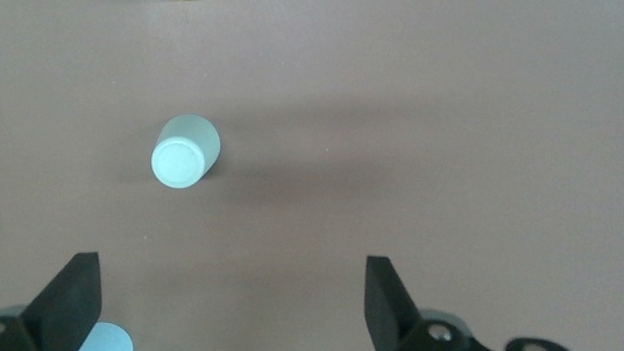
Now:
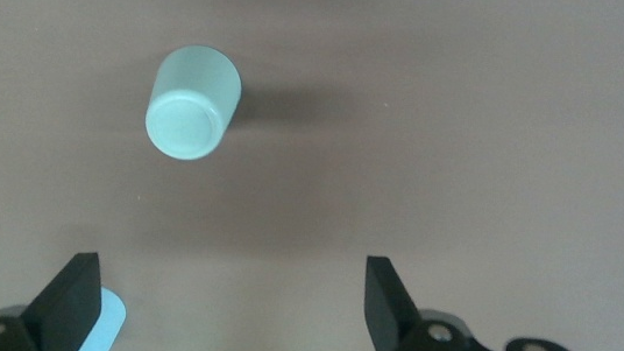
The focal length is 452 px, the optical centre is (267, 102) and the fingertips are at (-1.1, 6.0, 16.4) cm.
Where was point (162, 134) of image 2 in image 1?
[162, 169]
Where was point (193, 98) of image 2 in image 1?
[184, 142]
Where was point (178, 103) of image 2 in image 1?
[173, 146]
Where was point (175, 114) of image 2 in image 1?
[171, 154]
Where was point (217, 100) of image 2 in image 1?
[202, 146]
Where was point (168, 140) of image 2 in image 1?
[166, 173]
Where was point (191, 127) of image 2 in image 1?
[183, 163]
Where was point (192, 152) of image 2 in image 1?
[184, 182]
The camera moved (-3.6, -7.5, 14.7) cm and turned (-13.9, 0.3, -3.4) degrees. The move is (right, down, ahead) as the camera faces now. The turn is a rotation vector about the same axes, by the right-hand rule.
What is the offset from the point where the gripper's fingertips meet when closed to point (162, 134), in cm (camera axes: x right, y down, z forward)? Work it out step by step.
Match in image 1: (162, 169)
Lens distortion: small
Without the rotation = (162, 169) rotated by (13.9, -0.3, 3.4) degrees = (159, 52)
Disparity in y = 52 - 134 = -82 px
Pixels from centre = 52 - 102 = -50 px
Depth = (focal length · move down - pixels from centre · move ahead) / disparity = (452 · (-7.5) - (-50) · 14.7) / (-82) = (-3390 - (-735)) / (-82) = -2655 / (-82) = 32.4 cm
Right of the camera = (x - centre x) · depth / focal length = (162 - 267) · 32.4 / 452 = -7.5 cm
Down from the camera = (y - centre y) · depth / focal length = (134 - 102) · 32.4 / 452 = 2.3 cm
From the fingertips = (right, down, depth) - fingertips = (-7.5, 2.3, 32.4) - (-1.1, 6.0, 16.4) = (-6.4, -3.7, 16.0) cm
Would closing now pinch that exact spot? no
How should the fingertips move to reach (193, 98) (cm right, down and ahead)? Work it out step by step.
Match in image 1: (184, 142)
Lens distortion: small
Without the rotation = (184, 142) rotated by (13.9, -0.3, 3.4) degrees = (182, 27)
Disparity in y = 27 - 98 = -71 px
Pixels from centre = 27 - 102 = -75 px
Depth = (focal length · move down - pixels from centre · move ahead) / disparity = (452 · (-7.5) - (-75) · 14.7) / (-71) = (-3390 - (-1102.5)) / (-71) = -2287.5 / (-71) = 32.2 cm
Right of the camera = (x - centre x) · depth / focal length = (193 - 267) · 32.2 / 452 = -5.3 cm
Down from the camera = (y - centre y) · depth / focal length = (98 - 102) · 32.2 / 452 = -0.3 cm
From the fingertips = (right, down, depth) - fingertips = (-5.3, -0.3, 32.2) - (-1.1, 6.0, 16.4) = (-4.2, -6.3, 15.8) cm
Would closing now pinch that exact spot? no
